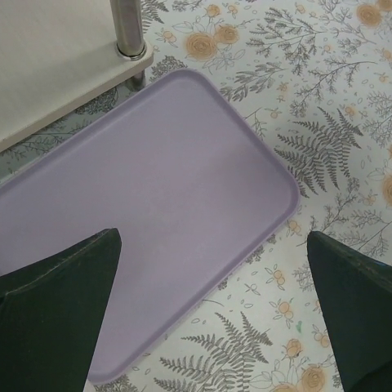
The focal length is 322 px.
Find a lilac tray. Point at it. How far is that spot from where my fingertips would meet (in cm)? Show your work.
Where the fingertips would meet: at (212, 237), depth ≈ 14.9 cm
Lilac tray: at (141, 204), depth ≈ 34.9 cm
Forward = object depth - fingertip depth = 34.9 - 14.9 = 20.0 cm
Right of the fingertips ≈ -7.9 cm
Down from the fingertips ≈ -1.2 cm
Total distance = √(forward² + right² + down²) = √(20.0² + (-7.9)² + (-1.2)²) = 21.5 cm
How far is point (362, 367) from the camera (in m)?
0.095
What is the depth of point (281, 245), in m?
0.371
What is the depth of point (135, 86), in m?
0.371
